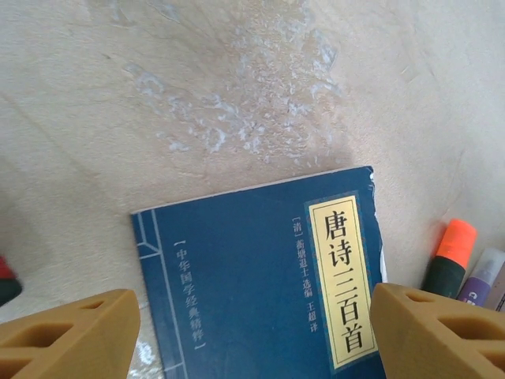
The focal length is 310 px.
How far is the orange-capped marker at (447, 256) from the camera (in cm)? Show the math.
Actual span ≈ 2.2 cm
Opposite edges: (437, 253), (467, 264)
Span in the image = √((467 − 437)² + (264 − 253)²) = 32 px
Distance from the camera = focal length × actual span / span in the image = 310 × 2.2 / 32 = 21.3 cm
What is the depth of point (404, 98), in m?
0.222
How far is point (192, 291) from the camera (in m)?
0.134
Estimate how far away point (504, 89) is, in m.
0.293
